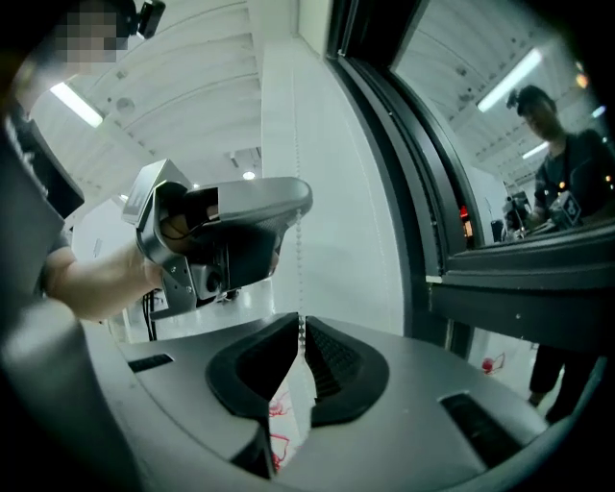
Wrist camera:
The z-distance from the camera to the spot at pixel [381, 205] is 0.263 meters.
Of the two, the spot at pixel [258, 224] and the spot at pixel [425, 172], the farther is the spot at pixel [425, 172].
The spot at pixel [359, 281] has a depth from the camera of 0.241 meters.
From the look of it, the spot at pixel [348, 289] is 0.237 meters from the camera.
As the crow flies, the spot at pixel [348, 289] to the spot at pixel [289, 239] is 0.135 meters.
The range from the camera to the spot at pixel [396, 126] is 0.213 meters.
The range from the camera to the spot at pixel [289, 239] is 0.258 meters.
